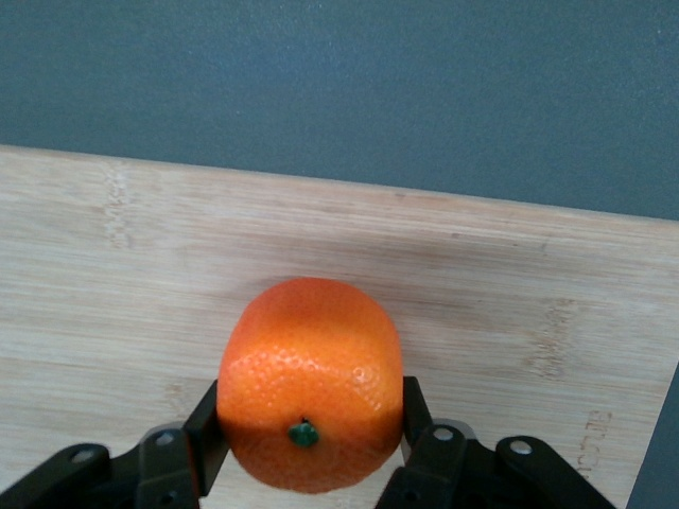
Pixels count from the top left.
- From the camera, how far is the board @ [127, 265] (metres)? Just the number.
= 0.169
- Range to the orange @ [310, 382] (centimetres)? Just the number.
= 12.0
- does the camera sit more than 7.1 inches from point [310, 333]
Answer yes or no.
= No.
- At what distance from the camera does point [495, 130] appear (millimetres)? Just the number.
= 165
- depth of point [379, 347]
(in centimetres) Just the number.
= 13.2
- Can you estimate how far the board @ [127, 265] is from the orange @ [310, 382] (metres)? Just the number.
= 0.099
